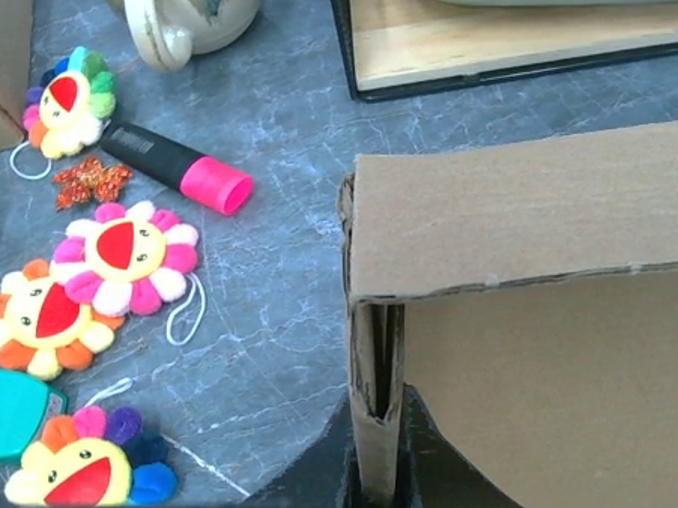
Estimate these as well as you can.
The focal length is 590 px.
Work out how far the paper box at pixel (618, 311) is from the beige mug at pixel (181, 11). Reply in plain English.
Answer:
Just about 30.8 cm.
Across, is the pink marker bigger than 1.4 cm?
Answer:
Yes
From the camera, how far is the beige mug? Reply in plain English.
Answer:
Depth: 33.4 cm.
